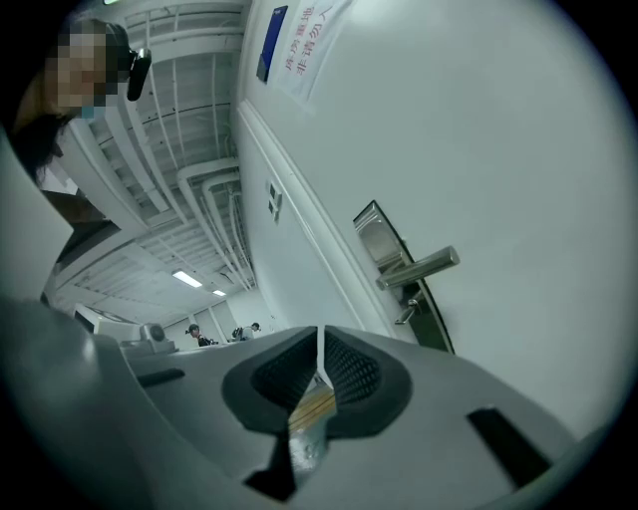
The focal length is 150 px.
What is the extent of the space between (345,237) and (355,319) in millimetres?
232

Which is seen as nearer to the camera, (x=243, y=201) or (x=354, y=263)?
(x=354, y=263)

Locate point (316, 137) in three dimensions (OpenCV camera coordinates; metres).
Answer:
(-0.007, -0.262, 0.293)

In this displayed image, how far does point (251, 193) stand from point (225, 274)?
3.29 metres

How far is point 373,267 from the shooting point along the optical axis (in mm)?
309

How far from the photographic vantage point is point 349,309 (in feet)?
1.32

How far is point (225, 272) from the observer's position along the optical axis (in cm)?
345.2

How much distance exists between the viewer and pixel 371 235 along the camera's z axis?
0.898 feet

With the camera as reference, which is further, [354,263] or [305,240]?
[305,240]

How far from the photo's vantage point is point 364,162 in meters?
0.23

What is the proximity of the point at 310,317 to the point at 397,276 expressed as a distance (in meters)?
0.79

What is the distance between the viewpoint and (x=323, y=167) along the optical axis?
317mm

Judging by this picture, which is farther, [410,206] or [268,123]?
[268,123]

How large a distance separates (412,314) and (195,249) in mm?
2965

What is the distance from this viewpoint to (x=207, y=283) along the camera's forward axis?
3.31 meters

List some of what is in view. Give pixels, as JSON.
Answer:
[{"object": "small metal key", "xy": [405, 315]}]

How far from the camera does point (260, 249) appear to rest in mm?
1476

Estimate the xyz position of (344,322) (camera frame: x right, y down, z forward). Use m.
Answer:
(0.090, 0.251, 0.513)
